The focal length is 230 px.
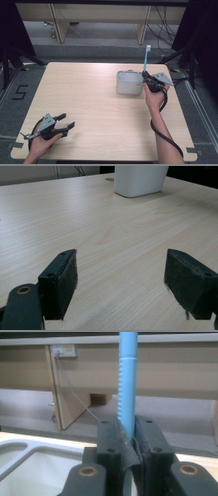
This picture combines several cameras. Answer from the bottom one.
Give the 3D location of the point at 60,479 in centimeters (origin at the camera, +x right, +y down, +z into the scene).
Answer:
(-4.3, 5.9, 20.2)

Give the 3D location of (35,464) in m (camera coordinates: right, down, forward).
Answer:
(-0.064, 0.044, 0.194)

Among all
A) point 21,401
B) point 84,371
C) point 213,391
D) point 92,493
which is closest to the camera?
point 92,493

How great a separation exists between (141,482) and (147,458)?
10 millimetres

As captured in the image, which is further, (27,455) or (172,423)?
(172,423)

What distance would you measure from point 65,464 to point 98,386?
4.434ft

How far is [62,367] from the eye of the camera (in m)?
1.55

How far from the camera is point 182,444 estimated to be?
1.60m

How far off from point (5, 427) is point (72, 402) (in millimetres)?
649

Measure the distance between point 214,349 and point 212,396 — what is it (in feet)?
0.88

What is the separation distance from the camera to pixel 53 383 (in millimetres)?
1598

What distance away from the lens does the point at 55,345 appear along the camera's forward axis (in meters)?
1.49

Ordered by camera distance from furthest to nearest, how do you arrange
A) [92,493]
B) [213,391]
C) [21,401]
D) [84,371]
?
[21,401] → [84,371] → [213,391] → [92,493]

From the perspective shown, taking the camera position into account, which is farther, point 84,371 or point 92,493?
point 84,371

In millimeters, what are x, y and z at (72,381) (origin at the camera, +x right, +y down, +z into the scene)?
(-254, -223, 1575)

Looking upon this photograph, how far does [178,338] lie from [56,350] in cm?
84.1

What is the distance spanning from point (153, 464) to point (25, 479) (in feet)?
0.48

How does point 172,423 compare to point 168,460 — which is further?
point 172,423

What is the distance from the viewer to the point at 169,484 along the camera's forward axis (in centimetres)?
7.1

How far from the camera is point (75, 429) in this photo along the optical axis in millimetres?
1834

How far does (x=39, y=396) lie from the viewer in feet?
8.65

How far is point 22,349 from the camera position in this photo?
1570mm

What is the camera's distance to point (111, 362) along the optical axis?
4.692 ft
